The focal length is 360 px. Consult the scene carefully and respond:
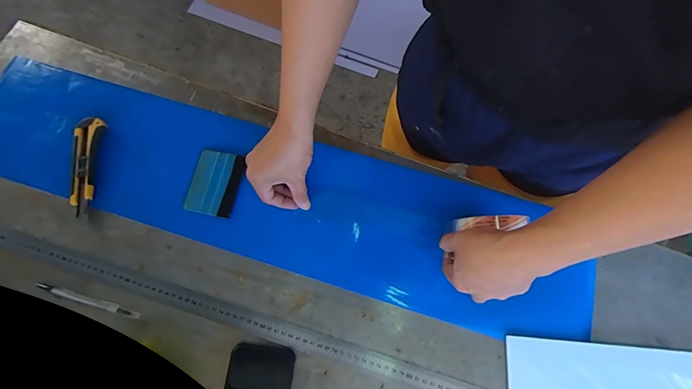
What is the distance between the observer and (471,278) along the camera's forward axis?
387 millimetres

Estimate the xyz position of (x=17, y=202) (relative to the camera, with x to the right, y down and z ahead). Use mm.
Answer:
(-484, 12, 524)

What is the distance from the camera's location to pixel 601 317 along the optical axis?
474 millimetres

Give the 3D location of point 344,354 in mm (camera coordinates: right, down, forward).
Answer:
(-2, 209, 462)

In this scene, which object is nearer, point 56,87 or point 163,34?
point 56,87

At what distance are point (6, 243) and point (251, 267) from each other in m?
0.35

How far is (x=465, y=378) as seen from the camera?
0.45 metres

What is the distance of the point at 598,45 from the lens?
9.88 inches

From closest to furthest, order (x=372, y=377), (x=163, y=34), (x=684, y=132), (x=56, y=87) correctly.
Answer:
(x=684, y=132) → (x=372, y=377) → (x=56, y=87) → (x=163, y=34)

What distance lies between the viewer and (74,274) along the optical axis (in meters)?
0.49

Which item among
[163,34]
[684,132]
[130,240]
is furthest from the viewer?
[163,34]

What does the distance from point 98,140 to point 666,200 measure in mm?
670

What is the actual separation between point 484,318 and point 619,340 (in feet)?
0.56

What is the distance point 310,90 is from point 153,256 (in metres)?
0.32

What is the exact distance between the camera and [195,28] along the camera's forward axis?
1.53m

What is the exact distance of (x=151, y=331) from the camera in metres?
0.47

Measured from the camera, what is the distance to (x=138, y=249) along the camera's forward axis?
1.656 feet

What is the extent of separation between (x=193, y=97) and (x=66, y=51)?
0.24 meters

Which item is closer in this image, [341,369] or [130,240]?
[341,369]

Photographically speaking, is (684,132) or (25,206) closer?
(684,132)

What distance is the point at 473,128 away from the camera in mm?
466

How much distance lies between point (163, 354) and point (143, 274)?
0.363 ft

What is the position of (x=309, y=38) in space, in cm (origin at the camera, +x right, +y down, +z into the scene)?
(-3.8, -16.6, 37.8)
